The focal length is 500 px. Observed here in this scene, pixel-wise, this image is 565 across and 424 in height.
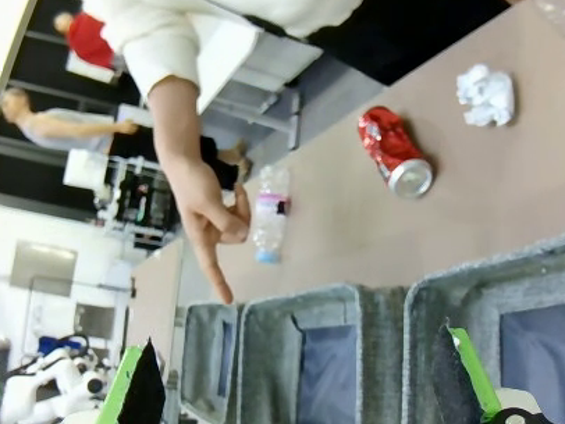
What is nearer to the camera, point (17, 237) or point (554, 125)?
point (554, 125)

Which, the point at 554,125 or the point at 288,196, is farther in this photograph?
the point at 288,196

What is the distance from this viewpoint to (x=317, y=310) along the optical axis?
27.25 inches

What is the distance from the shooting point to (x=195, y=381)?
3.353 feet

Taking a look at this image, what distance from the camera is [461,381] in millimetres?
115

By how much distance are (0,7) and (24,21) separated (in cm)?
47.4

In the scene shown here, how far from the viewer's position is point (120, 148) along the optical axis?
2941 millimetres

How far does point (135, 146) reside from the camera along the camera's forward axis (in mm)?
2967

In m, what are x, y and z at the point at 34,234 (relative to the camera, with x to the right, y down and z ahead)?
(-2.707, 0.240, 5.118)

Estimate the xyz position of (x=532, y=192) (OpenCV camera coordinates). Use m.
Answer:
(0.225, -0.018, 0.421)

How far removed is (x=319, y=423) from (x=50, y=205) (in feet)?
17.364

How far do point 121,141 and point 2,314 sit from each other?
3112 millimetres

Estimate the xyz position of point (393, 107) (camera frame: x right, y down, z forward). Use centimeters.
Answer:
(14.5, -13.7, 64.9)

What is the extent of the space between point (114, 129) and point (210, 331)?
2172 millimetres

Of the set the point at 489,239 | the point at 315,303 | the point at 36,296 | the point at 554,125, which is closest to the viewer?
the point at 554,125

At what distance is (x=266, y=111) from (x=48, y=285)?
3256 millimetres

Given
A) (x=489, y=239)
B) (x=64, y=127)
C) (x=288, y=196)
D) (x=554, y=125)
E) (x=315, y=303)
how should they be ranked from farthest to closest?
(x=64, y=127) > (x=288, y=196) > (x=315, y=303) > (x=489, y=239) > (x=554, y=125)

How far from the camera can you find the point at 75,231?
5.299m

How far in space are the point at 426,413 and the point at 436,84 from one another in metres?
0.371

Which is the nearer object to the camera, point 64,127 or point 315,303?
point 315,303

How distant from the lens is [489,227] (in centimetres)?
46.5

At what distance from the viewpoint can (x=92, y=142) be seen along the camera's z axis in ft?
9.728

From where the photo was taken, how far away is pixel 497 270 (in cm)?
36.9
